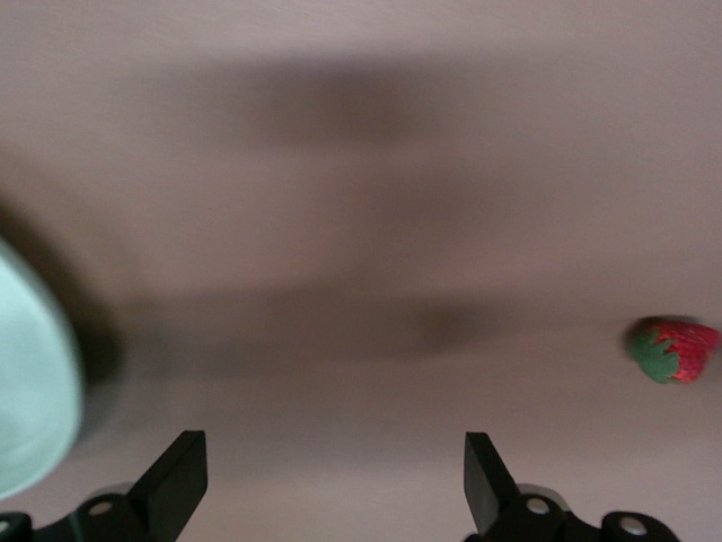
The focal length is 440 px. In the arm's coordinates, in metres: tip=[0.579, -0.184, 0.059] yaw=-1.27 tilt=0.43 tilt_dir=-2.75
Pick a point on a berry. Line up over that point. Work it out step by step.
Berry: pixel (674, 349)
Spot straight below the gripper: (338, 335)
Offset right in the picture: about 0.168 m
Offset up in the picture: about -0.006 m
Picture right, in the arm's axes = (cos(yaw), sin(yaw)) = (cos(-1.27), sin(-1.27)) = (0.296, -0.955)
Picture up, in the arm's axes = (-sin(yaw), cos(yaw)) = (0.955, 0.296)
Move = offset right * picture right + offset up * picture up = 0.168 * (0.296, -0.955) + (-0.006) * (0.955, 0.296) = (0.044, -0.162) m
Goal = tip + move = (0.579, -0.184) + (0.044, -0.162) = (0.623, -0.346) m
Length of the move = sqrt(0.044^2 + (-0.162)^2) = 0.168 m
Already lined up (within 0.02 m)? 0.168 >= 0.02, so no
